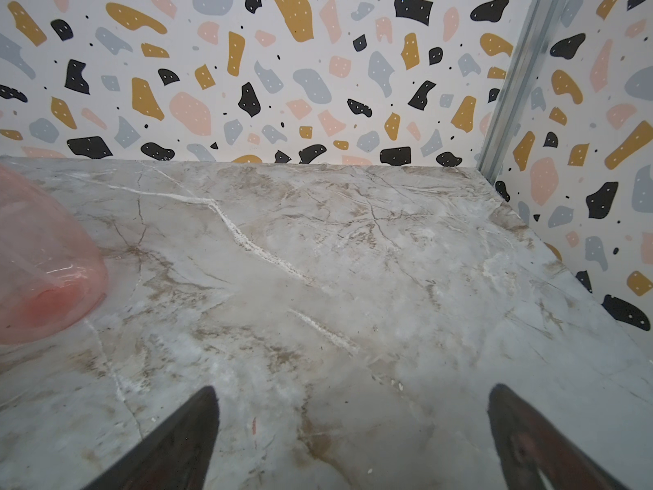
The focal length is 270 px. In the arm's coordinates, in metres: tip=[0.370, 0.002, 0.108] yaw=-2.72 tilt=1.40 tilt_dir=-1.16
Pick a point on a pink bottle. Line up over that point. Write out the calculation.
Pink bottle: at (32, 262)
Going straight down, the gripper lands at: (343, 489)
Gap right in the picture ≈ -0.214 m
Gap up in the picture ≈ 0.089 m
Picture right, in the arm's axes = (cos(yaw), sin(yaw)) = (cos(-2.72), sin(-2.72)) = (-0.912, -0.409)
Picture up, in the arm's axes = (-sin(yaw), cos(yaw)) = (0.409, -0.912)
Move = gap right × picture right + gap up × picture up = -0.214 × (-0.912, -0.409) + 0.089 × (0.409, -0.912) = (0.232, 0.006) m
Target = tip + move = (0.370, 0.002) + (0.232, 0.006) = (0.602, 0.008) m
Distance to move = √(0.232² + 0.006²) = 0.232 m
Already lined up (within 0.02 m)? 0.232 ≥ 0.02, so no
